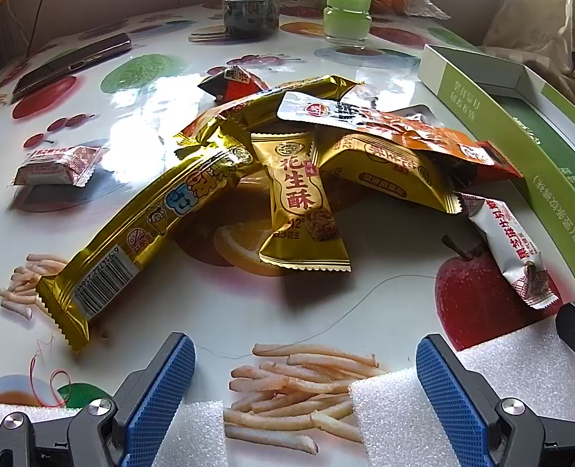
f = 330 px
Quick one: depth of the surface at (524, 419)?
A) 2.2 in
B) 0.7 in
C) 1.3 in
A
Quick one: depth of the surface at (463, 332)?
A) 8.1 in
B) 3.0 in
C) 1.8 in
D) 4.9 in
D
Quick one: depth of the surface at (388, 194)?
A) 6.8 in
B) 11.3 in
A
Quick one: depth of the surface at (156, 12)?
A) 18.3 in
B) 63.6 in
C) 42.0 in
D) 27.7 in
A
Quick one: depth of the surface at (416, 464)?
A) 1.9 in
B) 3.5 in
B
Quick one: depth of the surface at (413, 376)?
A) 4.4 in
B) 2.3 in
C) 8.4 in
A
